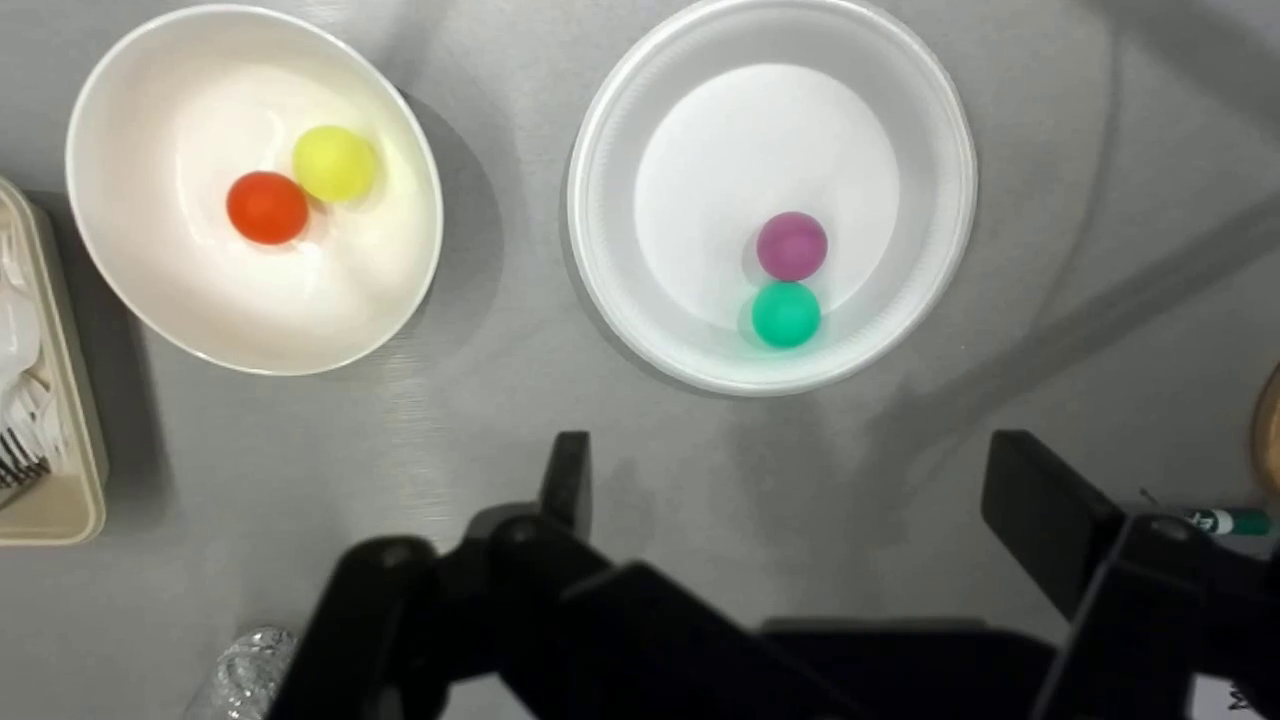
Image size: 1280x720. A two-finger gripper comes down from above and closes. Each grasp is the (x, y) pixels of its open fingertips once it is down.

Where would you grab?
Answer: [[736, 274], [827, 275]]

